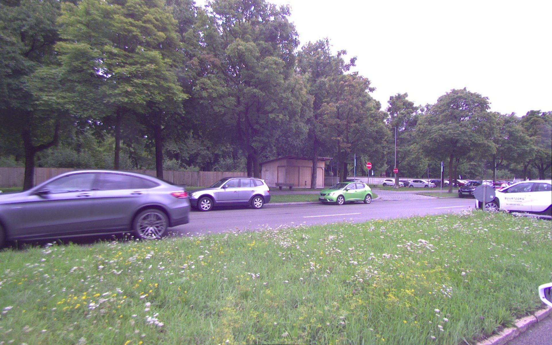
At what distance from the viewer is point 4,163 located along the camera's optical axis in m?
25.7

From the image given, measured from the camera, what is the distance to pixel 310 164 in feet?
119

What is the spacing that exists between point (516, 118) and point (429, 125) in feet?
68.9

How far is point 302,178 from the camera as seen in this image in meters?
35.8

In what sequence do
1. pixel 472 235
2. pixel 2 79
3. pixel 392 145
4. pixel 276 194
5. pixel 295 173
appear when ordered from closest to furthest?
pixel 472 235 → pixel 2 79 → pixel 276 194 → pixel 295 173 → pixel 392 145

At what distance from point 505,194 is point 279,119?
1238 centimetres

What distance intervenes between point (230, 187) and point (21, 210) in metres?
9.12

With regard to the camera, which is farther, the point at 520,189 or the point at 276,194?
the point at 276,194

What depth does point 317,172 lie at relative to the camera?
121 ft

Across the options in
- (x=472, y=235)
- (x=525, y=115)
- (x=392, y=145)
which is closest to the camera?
(x=472, y=235)

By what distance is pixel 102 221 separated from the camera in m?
6.00

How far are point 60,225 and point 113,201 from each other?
99 centimetres

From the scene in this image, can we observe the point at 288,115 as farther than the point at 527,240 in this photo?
Yes

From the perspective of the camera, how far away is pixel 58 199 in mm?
5629

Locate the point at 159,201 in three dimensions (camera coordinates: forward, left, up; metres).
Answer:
(6.57, 2.74, -0.60)

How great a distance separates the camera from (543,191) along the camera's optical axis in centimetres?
1081

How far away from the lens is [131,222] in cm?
625

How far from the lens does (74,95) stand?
11897 mm

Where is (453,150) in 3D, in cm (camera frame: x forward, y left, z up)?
(3062, -1900, 251)

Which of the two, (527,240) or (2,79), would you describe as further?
(2,79)

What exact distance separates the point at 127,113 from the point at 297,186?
735 inches

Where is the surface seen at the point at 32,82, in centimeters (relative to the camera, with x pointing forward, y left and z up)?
(1195, 1036, 373)

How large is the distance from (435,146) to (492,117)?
577 centimetres
